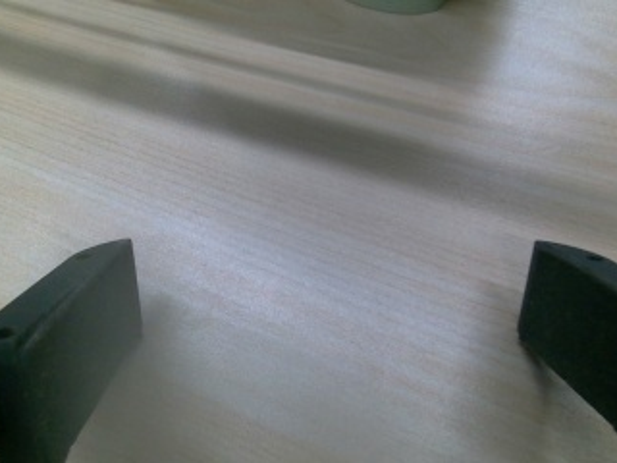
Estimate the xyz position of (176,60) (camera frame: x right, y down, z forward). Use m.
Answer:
(-0.044, -0.057, 0.138)

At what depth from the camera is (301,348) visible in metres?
0.097

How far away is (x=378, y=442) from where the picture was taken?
0.089 m

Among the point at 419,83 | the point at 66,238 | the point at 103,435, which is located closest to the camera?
the point at 103,435

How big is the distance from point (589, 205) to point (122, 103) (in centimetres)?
14.0

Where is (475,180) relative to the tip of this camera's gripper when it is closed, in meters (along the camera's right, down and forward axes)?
(0.043, -0.021, 0.008)

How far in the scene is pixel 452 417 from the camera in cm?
9.2

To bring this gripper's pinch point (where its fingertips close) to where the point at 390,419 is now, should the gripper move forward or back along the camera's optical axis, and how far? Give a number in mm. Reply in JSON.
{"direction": "back", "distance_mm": 22}

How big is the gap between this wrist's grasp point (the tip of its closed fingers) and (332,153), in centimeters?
3.1

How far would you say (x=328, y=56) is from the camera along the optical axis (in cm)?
14.1

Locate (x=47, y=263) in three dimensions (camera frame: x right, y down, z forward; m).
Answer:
(-0.066, 0.008, 0.103)

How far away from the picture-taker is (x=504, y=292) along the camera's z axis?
0.106 m

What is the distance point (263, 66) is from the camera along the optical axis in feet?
0.454

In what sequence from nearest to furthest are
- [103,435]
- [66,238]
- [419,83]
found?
[103,435], [66,238], [419,83]

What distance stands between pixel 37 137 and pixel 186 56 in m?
0.053

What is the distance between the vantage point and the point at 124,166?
0.386 ft

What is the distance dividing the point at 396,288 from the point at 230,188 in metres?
0.052

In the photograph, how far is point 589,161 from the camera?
0.412 ft

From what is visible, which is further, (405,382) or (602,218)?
(602,218)

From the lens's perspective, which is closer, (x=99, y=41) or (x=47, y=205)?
(x=47, y=205)

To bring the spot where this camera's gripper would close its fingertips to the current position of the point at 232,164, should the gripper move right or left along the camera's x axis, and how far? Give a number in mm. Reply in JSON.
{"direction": "left", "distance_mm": 26}

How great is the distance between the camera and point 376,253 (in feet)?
0.357

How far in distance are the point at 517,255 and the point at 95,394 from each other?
101mm

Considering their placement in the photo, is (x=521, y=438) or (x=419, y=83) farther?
(x=419, y=83)

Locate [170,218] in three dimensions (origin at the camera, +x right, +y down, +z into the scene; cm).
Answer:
(-3.7, -0.3, 11.1)

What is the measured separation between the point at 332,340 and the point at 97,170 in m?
0.081

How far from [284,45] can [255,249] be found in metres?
0.077
